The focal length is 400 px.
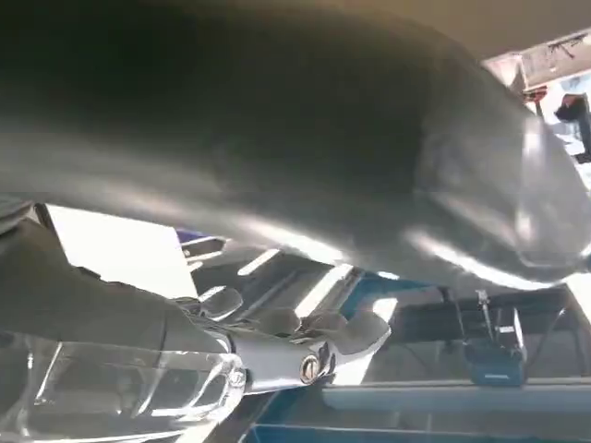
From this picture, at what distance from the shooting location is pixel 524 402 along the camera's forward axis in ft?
7.33

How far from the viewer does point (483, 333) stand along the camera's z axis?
221.1 cm

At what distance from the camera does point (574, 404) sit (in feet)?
7.02

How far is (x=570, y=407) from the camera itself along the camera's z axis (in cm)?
215.2

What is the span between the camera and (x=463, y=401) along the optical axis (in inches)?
93.17

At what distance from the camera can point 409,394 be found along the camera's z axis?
2.48 m

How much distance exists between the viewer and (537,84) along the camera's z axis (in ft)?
8.46

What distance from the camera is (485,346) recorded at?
2.15m

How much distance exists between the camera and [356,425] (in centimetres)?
254.7

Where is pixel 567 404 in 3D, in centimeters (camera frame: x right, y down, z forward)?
(148.1, 99.9, 215.3)
